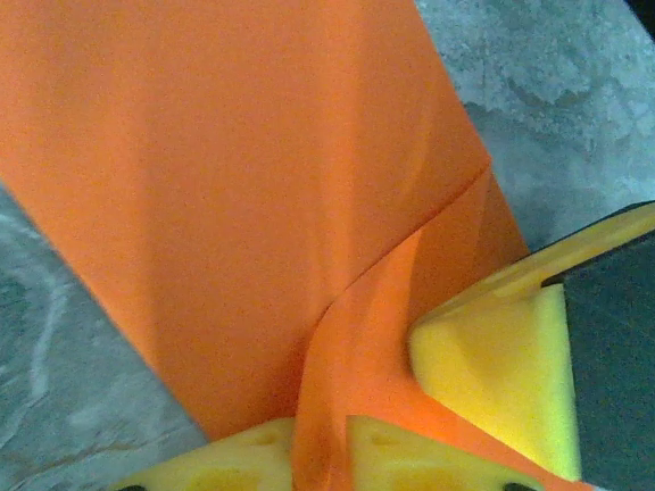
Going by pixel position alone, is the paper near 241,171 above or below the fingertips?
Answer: Above
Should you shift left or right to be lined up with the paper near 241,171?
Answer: Left
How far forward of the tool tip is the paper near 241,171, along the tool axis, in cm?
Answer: 2.0 centimeters
